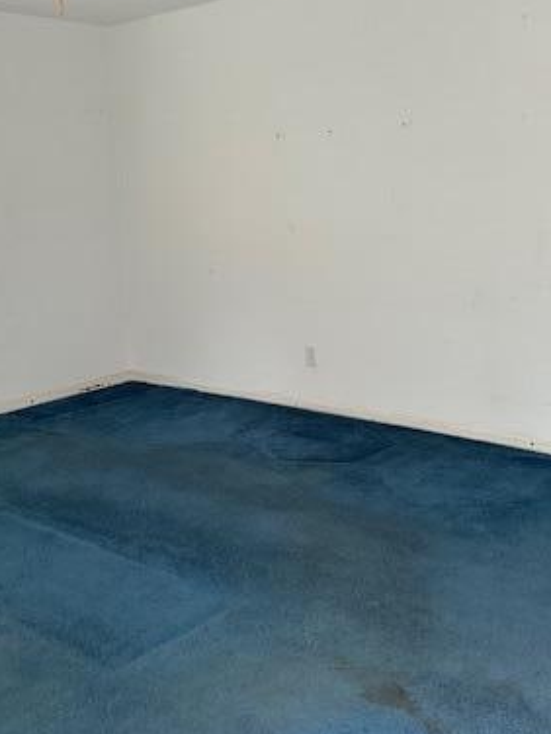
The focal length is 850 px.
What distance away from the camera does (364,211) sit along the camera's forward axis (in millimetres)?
4616

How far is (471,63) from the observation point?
4054 millimetres

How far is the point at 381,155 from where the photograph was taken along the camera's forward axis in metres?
4.46

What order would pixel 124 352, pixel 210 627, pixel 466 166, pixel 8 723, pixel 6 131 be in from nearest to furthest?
pixel 8 723
pixel 210 627
pixel 466 166
pixel 6 131
pixel 124 352

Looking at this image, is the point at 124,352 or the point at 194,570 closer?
the point at 194,570

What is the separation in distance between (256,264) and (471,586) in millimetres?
2734

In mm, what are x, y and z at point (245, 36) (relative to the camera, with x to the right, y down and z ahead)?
(-177, -1941, 4882)

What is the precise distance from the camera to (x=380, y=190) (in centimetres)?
452

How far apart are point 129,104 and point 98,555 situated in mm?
3430

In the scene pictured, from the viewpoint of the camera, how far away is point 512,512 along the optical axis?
11.6 feet

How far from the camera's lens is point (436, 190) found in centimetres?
431

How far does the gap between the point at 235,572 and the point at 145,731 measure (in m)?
0.90

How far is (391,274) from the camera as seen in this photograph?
4.57 metres

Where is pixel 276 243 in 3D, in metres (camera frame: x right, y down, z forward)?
(0.00, -0.74, 5.05)

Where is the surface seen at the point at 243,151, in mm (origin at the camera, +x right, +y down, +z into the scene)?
(-195, -1304, 5071)

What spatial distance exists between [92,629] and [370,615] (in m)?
0.88

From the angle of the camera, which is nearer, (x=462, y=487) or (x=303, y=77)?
(x=462, y=487)

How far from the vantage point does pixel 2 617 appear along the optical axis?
9.26ft

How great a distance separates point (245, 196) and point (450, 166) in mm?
1394

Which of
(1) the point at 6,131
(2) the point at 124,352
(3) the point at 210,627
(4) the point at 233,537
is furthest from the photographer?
(2) the point at 124,352

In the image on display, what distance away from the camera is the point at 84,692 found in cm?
240

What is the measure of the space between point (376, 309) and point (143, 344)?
6.59 ft

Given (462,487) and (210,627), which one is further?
(462,487)
